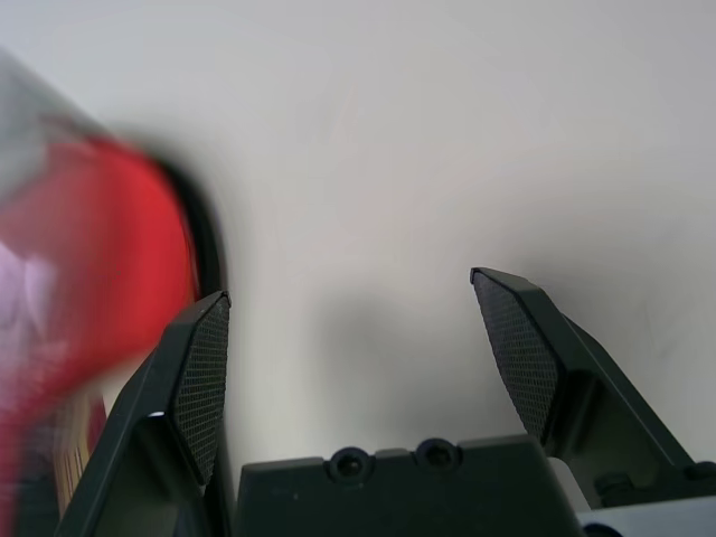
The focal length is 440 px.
[INFO] depth of point (663, 435): 6.8cm.
[INFO] distance camera to point (206, 281): 21.3cm.
[INFO] range offset point (686, 29) behind point (159, 420): 12.4cm.
[INFO] point (442, 162) z-depth: 20.8cm.
[INFO] measured depth of point (219, 69): 25.3cm.
[INFO] point (686, 29) to point (206, 281) dist: 25.4cm.
[INFO] camera range to point (387, 241): 20.3cm.
